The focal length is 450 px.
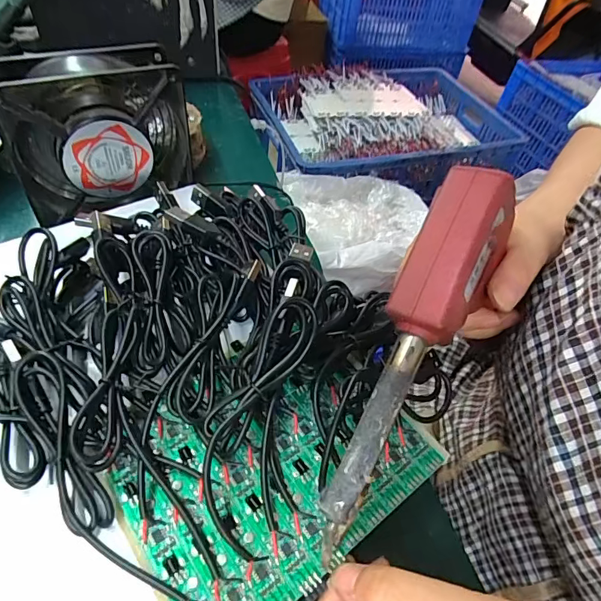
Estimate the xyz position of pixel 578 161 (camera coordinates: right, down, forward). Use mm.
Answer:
(209, -105, 337)

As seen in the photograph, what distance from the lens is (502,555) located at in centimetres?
29.1

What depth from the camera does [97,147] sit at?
1.015ft

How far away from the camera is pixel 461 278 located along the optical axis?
184 mm

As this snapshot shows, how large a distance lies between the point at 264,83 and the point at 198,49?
853 mm

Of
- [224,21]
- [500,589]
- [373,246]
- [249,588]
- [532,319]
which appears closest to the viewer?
[249,588]

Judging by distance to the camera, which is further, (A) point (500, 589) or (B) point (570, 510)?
(A) point (500, 589)

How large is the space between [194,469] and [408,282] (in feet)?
0.427

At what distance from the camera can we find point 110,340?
225mm

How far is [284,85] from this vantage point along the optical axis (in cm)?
133.3

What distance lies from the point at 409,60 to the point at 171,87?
1898 mm

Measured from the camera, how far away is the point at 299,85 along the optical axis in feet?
4.362

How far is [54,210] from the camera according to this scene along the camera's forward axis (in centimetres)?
33.3

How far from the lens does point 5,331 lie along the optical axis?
0.711ft

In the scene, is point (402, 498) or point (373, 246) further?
point (373, 246)

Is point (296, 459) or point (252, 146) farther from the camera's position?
point (252, 146)

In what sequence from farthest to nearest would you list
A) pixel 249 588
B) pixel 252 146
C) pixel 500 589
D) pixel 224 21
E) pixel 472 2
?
pixel 472 2 > pixel 224 21 > pixel 252 146 > pixel 500 589 > pixel 249 588

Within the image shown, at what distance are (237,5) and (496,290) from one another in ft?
4.100

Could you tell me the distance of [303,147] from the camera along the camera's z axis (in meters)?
1.185

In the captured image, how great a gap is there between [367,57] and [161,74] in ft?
5.976

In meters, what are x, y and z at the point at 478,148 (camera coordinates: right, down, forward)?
(0.463, -0.395, 1.161)

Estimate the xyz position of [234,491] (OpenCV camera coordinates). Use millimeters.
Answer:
(-30, 88, 205)

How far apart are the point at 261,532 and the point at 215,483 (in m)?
0.030
